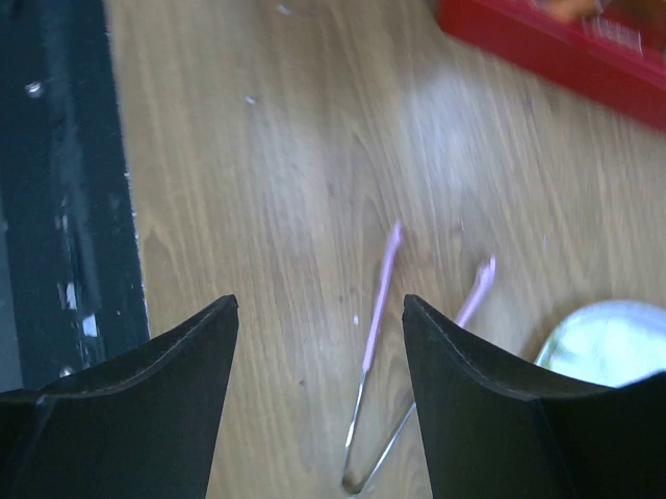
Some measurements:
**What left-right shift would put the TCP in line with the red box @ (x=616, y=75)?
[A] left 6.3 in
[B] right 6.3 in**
B

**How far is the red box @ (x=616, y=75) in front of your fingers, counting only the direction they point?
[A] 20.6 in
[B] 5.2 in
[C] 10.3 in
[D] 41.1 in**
B

